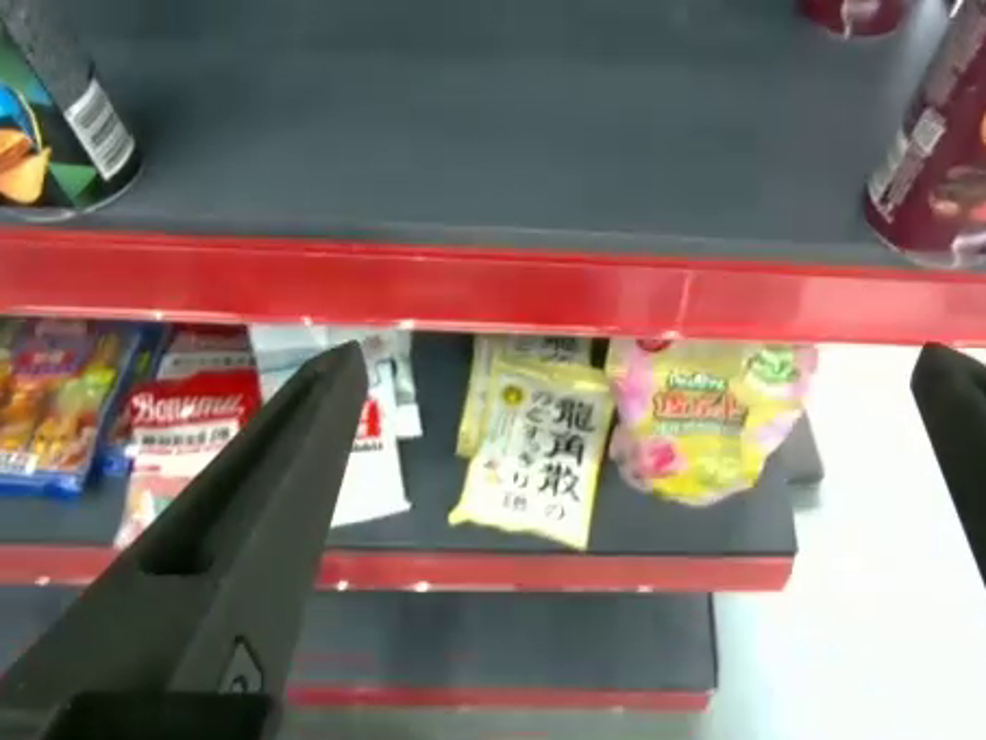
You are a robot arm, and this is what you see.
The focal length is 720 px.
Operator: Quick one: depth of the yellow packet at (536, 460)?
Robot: Depth: 696 mm.
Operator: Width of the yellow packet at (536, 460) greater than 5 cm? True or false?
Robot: true
